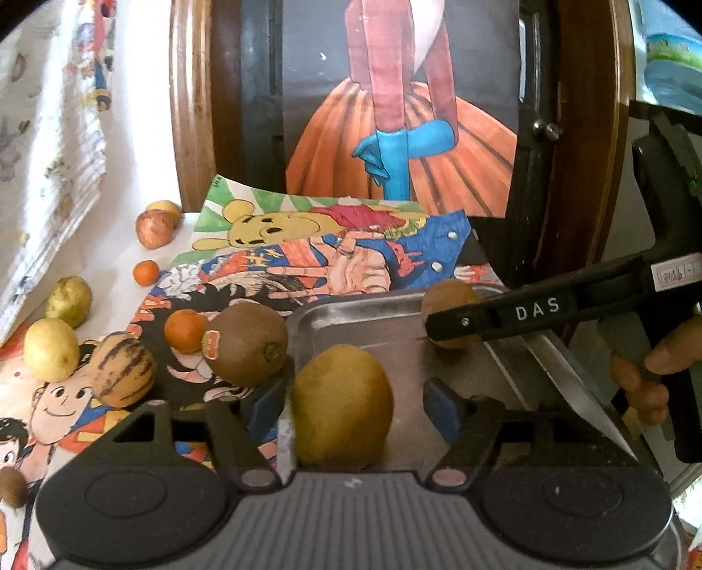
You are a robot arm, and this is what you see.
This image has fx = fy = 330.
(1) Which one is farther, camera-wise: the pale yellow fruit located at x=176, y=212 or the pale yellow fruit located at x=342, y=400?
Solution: pale yellow fruit located at x=176, y=212
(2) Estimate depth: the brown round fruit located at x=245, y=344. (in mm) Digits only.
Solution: 183
